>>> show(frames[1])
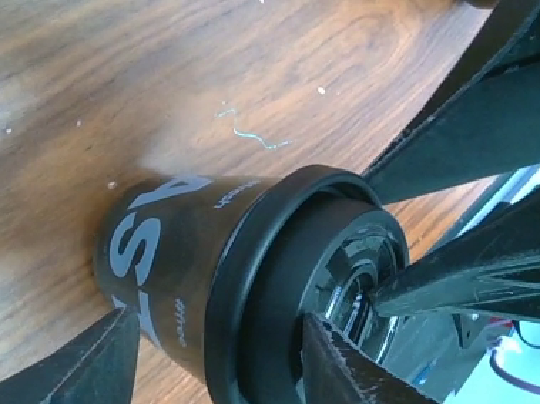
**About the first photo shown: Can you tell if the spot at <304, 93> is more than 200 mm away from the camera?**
yes

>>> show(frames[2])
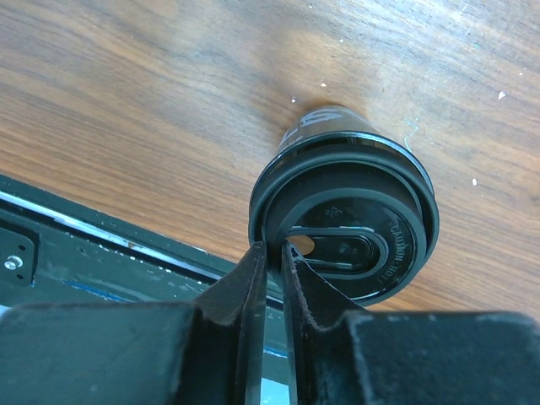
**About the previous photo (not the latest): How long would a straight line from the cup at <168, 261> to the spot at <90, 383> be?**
75 mm

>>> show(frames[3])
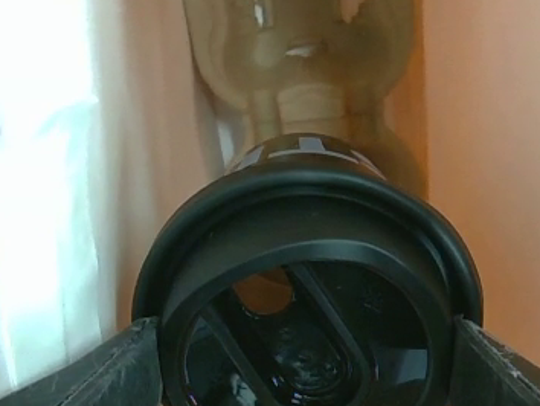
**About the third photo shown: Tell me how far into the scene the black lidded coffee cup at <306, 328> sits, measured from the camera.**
138 mm

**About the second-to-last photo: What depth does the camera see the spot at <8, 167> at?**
264 mm

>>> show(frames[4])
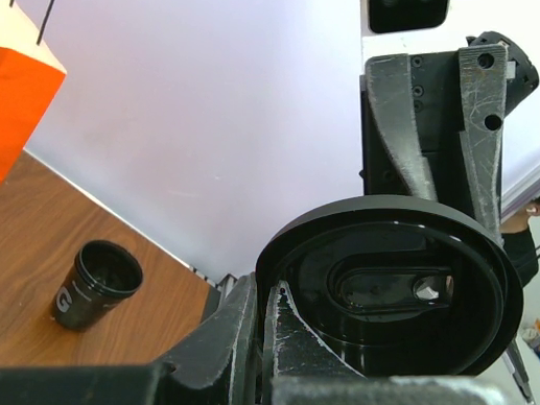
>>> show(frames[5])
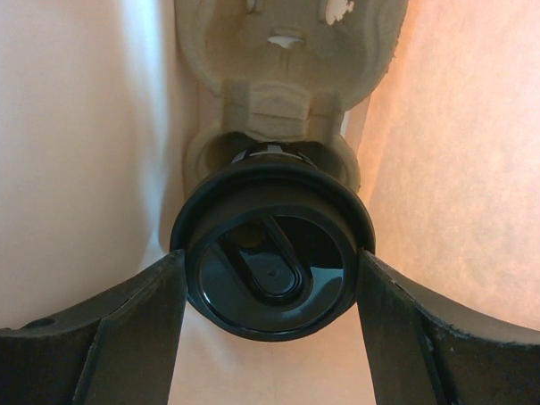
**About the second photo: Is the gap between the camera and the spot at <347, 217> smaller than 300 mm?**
yes

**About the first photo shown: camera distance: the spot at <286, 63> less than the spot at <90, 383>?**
no

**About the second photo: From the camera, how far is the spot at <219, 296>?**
86 mm

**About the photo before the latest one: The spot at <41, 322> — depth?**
521 mm

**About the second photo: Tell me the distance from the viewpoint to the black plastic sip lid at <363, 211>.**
137 mm

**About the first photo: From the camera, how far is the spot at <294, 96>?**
297 mm

